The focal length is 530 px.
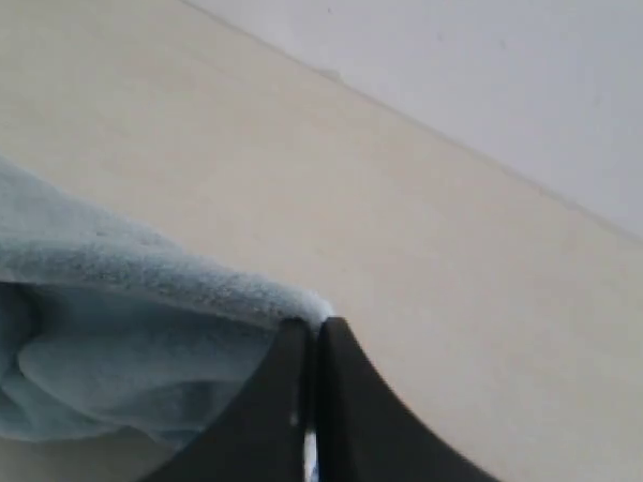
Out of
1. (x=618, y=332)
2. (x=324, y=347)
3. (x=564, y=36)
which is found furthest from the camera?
(x=618, y=332)

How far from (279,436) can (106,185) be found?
15.09 inches

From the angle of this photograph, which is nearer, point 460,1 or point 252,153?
point 460,1

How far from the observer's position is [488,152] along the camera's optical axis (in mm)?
473

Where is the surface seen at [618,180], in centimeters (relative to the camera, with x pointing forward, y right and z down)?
(42.3, 23.6, -4.8)

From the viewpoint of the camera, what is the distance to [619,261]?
45.7 centimetres

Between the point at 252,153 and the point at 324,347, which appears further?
the point at 252,153

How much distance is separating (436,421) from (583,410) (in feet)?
0.362

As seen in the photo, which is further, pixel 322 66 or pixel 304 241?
pixel 322 66

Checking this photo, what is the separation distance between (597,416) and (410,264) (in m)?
0.167

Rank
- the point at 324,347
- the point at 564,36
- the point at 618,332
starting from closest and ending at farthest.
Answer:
the point at 324,347, the point at 564,36, the point at 618,332

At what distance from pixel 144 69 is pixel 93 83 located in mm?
46

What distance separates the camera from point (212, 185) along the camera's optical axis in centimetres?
42.8

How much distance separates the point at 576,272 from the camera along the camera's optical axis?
1.456ft

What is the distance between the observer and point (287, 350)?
9.9 cm

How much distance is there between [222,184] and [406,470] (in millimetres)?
383

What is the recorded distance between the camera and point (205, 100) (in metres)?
0.474

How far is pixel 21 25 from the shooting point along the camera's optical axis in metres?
0.486

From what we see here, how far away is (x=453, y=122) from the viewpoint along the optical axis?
466 mm

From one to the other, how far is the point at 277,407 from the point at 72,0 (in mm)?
560

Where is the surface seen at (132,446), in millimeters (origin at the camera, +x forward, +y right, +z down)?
(321, -112, 121)

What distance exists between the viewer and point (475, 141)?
47.1 cm

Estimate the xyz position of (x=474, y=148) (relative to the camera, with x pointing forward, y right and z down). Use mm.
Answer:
(478, 138, -84)
